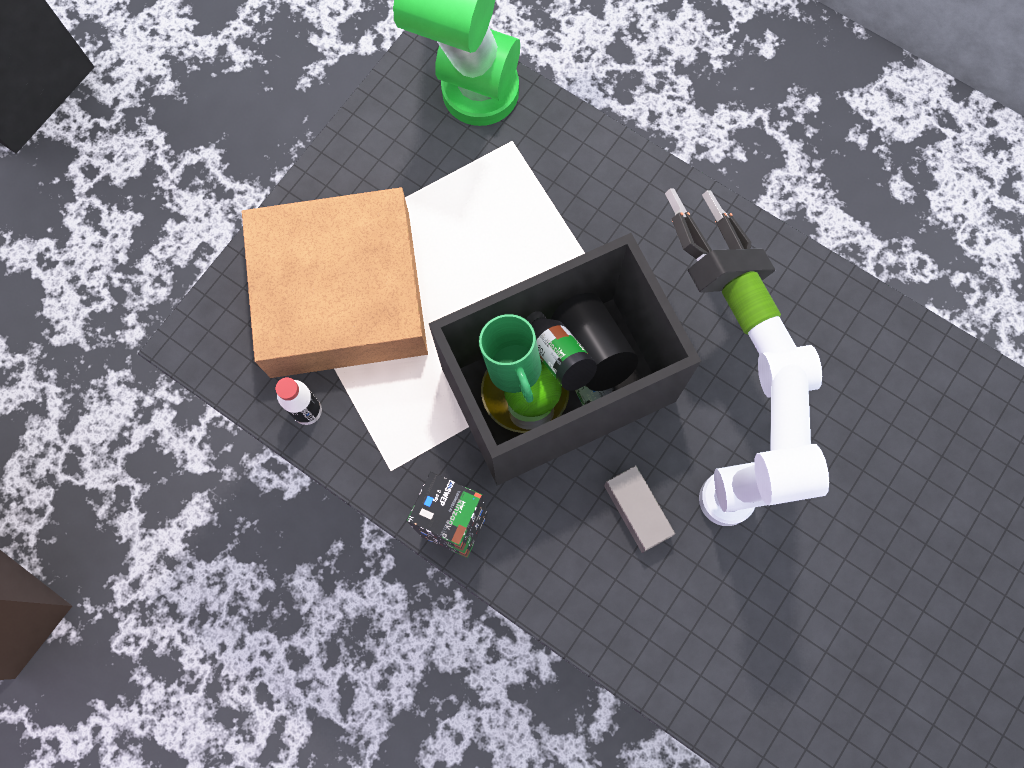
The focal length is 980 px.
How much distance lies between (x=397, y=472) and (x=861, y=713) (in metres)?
0.742

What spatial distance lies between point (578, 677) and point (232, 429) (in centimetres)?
101.9

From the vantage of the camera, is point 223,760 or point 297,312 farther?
point 223,760

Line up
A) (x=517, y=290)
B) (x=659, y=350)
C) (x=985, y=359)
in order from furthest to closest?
(x=985, y=359), (x=659, y=350), (x=517, y=290)

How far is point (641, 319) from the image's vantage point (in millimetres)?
1413

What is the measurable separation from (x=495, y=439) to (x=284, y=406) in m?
0.313

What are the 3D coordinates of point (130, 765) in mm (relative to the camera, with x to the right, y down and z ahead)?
(-857, 857, 2191)

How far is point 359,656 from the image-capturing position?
7.372 ft

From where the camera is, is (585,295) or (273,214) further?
(273,214)

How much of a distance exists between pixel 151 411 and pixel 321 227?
45.61 inches

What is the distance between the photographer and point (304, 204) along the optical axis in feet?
4.827

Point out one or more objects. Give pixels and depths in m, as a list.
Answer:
- bottle [298, 401]: 1.377 m

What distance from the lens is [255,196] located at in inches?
100.40

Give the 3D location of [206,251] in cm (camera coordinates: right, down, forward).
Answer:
(-78.6, -34.1, 251.2)

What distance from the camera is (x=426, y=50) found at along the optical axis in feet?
5.393

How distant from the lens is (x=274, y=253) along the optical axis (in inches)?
57.14

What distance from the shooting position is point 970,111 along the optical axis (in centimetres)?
259.0

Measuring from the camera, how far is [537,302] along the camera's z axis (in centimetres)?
137.0
